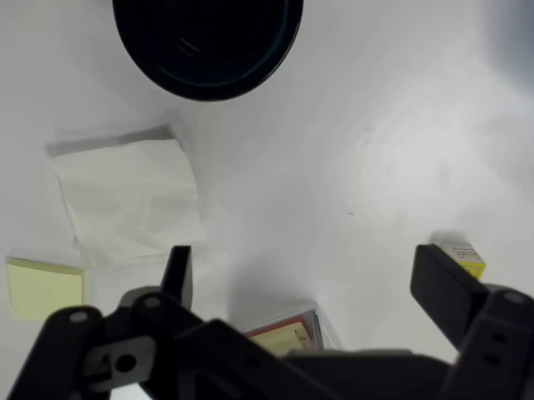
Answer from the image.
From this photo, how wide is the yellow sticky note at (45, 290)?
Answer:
8.2 cm
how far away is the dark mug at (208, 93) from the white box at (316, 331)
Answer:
29.0 cm
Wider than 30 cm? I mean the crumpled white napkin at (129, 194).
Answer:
No
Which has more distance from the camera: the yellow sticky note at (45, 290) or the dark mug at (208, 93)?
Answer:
The yellow sticky note
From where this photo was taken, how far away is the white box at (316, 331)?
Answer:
43.0 cm
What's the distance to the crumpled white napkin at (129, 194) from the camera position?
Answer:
38.9 cm
